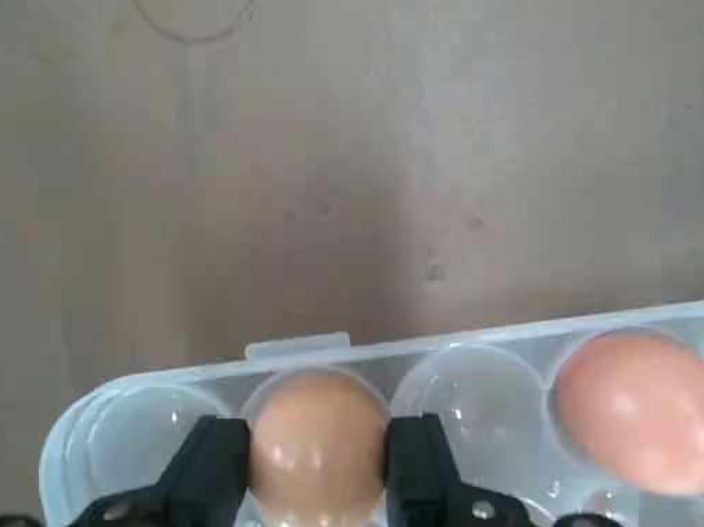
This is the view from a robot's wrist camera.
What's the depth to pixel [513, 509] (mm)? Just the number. 99
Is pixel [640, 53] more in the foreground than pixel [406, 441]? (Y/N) N
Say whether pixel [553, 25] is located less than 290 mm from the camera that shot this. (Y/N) Y
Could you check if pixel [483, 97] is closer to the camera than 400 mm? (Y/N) Y
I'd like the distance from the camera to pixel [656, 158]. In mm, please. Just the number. 179
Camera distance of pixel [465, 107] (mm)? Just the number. 179
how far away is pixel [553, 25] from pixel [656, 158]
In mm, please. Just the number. 56
